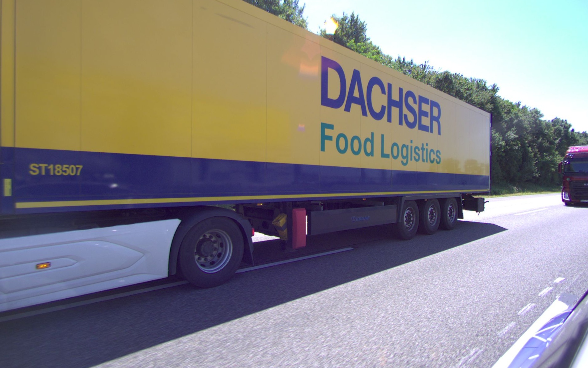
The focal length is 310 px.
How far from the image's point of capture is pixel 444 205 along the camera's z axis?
9.59m

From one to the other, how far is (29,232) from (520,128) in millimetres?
64767

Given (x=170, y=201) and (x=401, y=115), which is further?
(x=401, y=115)

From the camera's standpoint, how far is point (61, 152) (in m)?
3.55

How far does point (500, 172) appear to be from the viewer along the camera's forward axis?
45.2m

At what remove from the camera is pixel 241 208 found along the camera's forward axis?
20.9 feet

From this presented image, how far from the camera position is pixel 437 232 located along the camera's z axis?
9.02 metres

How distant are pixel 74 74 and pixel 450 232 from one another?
9.30 meters

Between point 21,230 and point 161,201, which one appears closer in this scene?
point 21,230

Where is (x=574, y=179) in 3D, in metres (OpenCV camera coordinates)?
(18.34, -0.30, 20.45)

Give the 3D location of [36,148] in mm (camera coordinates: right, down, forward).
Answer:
(-2554, -336, 3080)

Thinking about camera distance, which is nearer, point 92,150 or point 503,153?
point 92,150

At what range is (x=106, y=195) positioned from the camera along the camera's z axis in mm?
3401

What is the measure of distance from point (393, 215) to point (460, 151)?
13.8ft

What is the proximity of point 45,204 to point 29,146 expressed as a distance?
1.86ft

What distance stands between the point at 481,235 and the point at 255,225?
245 inches

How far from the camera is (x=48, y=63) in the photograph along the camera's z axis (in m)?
3.12

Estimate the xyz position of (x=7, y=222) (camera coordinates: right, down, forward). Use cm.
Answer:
(-270, 35, 293)

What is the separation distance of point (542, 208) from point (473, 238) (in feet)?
41.2

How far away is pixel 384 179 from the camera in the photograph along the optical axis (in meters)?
7.00

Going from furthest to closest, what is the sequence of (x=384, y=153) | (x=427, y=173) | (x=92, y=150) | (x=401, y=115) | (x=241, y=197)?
(x=427, y=173)
(x=401, y=115)
(x=384, y=153)
(x=241, y=197)
(x=92, y=150)

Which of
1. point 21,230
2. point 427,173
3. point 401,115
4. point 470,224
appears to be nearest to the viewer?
point 21,230

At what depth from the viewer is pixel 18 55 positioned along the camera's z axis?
2.98 meters
